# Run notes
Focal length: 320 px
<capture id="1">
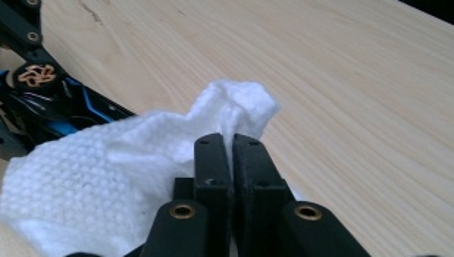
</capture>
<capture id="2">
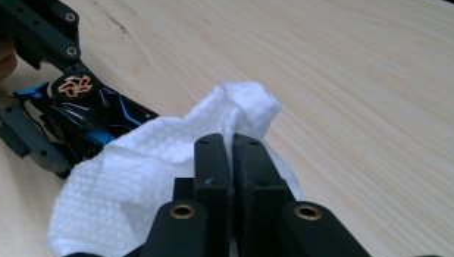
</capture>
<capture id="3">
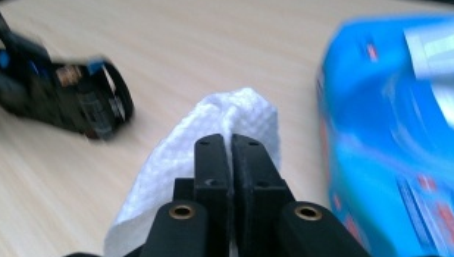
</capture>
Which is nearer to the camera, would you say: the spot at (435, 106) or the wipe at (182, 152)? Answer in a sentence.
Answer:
The wipe at (182, 152) is the nearer one.
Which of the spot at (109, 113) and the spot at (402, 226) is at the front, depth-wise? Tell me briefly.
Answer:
The spot at (402, 226), it seems.
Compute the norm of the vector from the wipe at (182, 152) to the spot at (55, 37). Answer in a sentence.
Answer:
It comes to 379 mm.
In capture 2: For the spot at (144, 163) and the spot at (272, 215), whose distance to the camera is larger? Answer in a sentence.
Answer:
The spot at (144, 163), it's more distant.
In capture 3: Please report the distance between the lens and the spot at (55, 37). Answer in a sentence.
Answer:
The depth is 405 mm.
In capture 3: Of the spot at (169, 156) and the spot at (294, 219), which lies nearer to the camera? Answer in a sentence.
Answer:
The closer one is the spot at (294, 219).
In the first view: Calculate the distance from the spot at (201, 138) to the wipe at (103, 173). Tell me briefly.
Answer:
About 36 mm, straight-line.
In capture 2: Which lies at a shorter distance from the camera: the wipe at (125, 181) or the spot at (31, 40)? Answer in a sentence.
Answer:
It looks like the wipe at (125, 181) is nearer.
